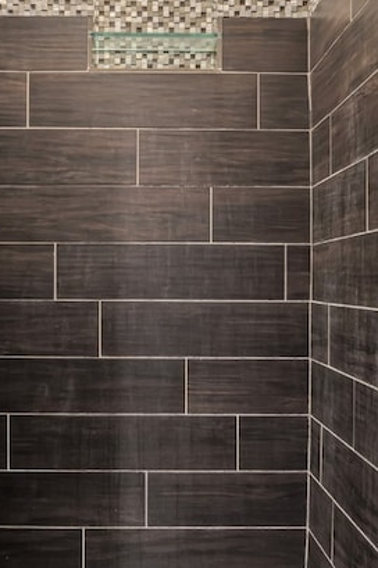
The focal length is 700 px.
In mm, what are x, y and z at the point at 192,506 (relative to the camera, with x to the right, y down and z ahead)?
(6, 683, 2210)

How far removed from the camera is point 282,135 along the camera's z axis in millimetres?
2207

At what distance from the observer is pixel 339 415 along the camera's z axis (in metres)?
1.92

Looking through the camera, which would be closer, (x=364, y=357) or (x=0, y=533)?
(x=364, y=357)

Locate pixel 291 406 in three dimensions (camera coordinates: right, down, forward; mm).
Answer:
(312, 376, 2235)

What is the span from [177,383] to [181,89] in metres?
0.92

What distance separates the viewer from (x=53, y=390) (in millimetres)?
2169

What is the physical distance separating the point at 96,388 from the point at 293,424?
0.62 metres

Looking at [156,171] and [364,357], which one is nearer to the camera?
[364,357]

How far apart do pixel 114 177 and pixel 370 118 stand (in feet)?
2.70

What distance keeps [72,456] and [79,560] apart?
0.32 meters

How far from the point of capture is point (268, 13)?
2.19 m

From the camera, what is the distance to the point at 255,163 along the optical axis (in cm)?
220

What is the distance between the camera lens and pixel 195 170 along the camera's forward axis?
2.18 metres

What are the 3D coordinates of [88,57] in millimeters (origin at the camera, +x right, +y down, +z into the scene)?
(-314, -704, 2129)

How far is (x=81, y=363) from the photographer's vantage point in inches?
85.5

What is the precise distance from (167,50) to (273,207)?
0.59 m

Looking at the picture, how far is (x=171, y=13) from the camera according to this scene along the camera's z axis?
2.19 meters

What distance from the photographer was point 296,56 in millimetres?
2205

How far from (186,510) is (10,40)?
5.09 ft

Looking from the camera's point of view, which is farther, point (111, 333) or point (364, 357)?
point (111, 333)
